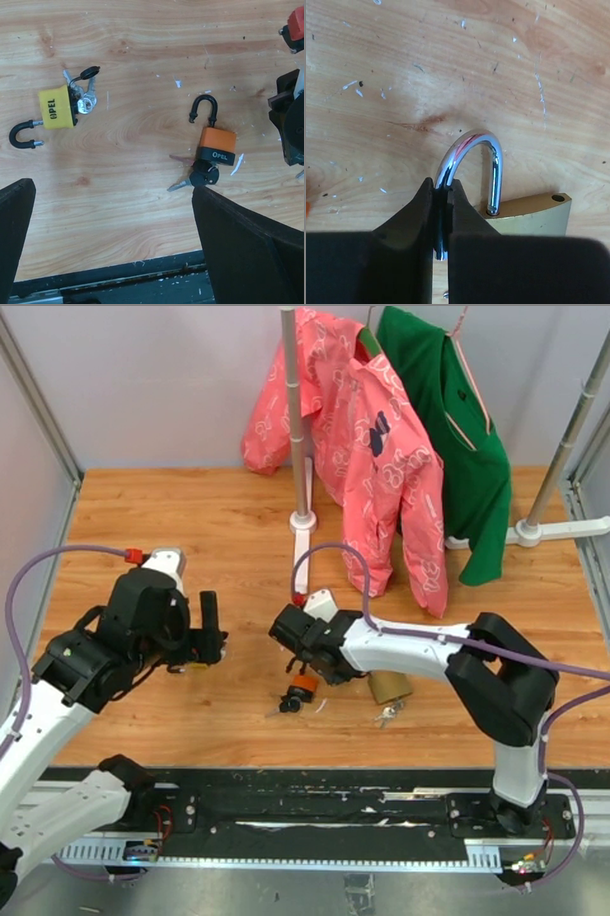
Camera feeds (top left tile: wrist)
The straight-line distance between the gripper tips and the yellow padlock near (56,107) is 18.2 cm.
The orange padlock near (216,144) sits 23.4 cm from the gripper's fingertips.
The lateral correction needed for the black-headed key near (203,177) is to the right.
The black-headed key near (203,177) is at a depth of 34.3 cm.
